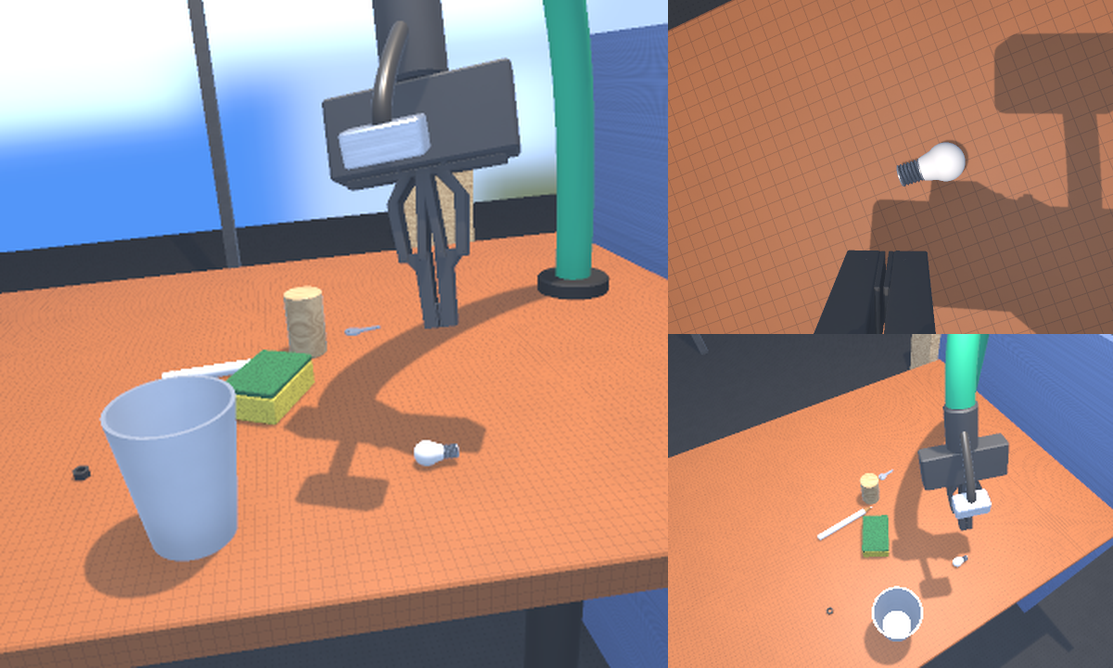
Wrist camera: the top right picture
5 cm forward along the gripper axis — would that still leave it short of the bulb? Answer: Yep
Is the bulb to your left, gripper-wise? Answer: Nope
